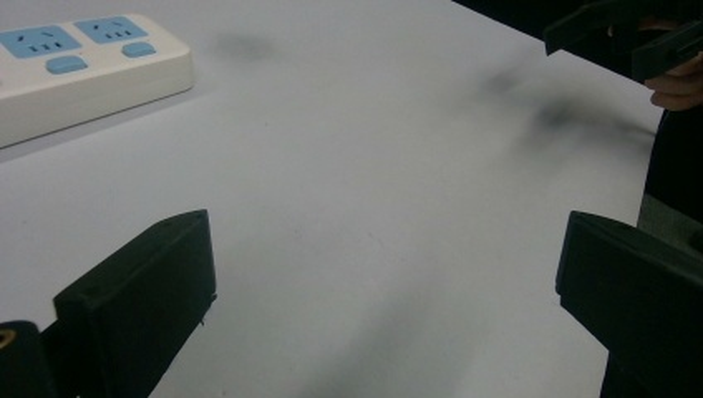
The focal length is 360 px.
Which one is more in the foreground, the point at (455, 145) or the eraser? not in view
